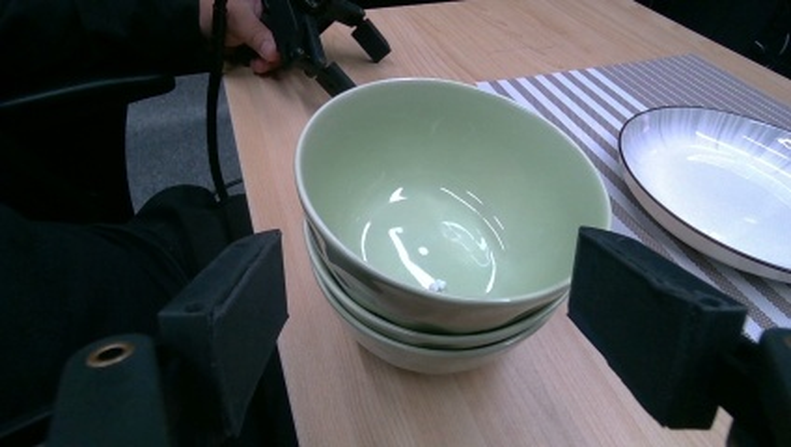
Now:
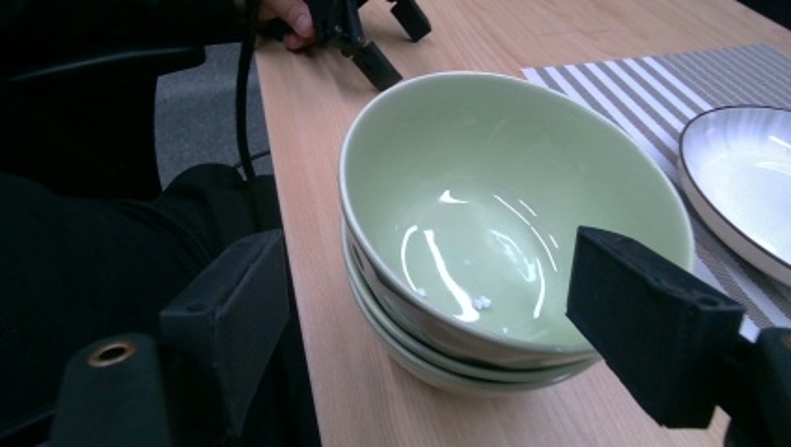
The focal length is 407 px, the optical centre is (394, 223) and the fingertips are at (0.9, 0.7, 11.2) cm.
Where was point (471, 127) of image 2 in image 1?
[418, 128]
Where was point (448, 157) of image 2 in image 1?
[402, 156]
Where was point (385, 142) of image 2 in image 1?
[341, 143]
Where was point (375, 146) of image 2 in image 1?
[330, 147]
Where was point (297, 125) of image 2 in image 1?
[266, 142]
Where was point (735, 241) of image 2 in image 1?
[674, 225]
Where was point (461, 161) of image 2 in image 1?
[413, 159]
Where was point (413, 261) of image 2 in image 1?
[373, 251]
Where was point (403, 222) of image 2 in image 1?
[364, 217]
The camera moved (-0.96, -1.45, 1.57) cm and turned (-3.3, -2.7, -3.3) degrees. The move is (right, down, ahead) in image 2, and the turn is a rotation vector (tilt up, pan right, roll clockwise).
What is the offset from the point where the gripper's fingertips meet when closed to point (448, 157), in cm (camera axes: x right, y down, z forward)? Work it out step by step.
In image 1: (402, 156)
Lens distortion: small
Without the rotation = (402, 156) rotated by (3.3, 2.7, 3.3) degrees = (426, 133)
Shift in y = 133 - 157 = -24 px
Pixels from centre = 133 - 223 = -90 px
Depth = (focal length · move down - pixels from centre · move ahead) / shift = (407 · (-1.45) - (-90) · 1.57) / (-24) = (-590.15 - (-141.3)) / (-24) = -448.85 / (-24) = 18.7 cm
Right of the camera = (x - centre x) · depth / focal length = (448 - 394) · 18.7 / 407 = 2.5 cm
Down from the camera = (y - centre y) · depth / focal length = (157 - 223) · 18.7 / 407 = -3.0 cm
Offset = (right, down, depth) - fingertips = (2.5, -3.0, 18.7) - (0.9, 0.7, 11.2) = (1.6, -3.7, 7.5) cm
Is that point where the fingertips would close? no
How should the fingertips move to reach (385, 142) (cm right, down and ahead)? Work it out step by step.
In image 1: (341, 143)
Lens distortion: small
Without the rotation = (341, 143) rotated by (3.3, 2.7, 3.3) degrees = (365, 116)
Shift in y = 116 - 142 = -26 px
Pixels from centre = 116 - 223 = -107 px
Depth = (focal length · move down - pixels from centre · move ahead) / shift = (407 · (-1.45) - (-107) · 1.57) / (-26) = (-590.15 - (-167.99)) / (-26) = -422.16 / (-26) = 16.2 cm
Right of the camera = (x - centre x) · depth / focal length = (385 - 394) · 16.2 / 407 = -0.4 cm
Down from the camera = (y - centre y) · depth / focal length = (142 - 223) · 16.2 / 407 = -3.2 cm
Offset = (right, down, depth) - fingertips = (-0.4, -3.2, 16.2) - (0.9, 0.7, 11.2) = (-1.3, -3.9, 5.0) cm
Is that point where the fingertips would close? no
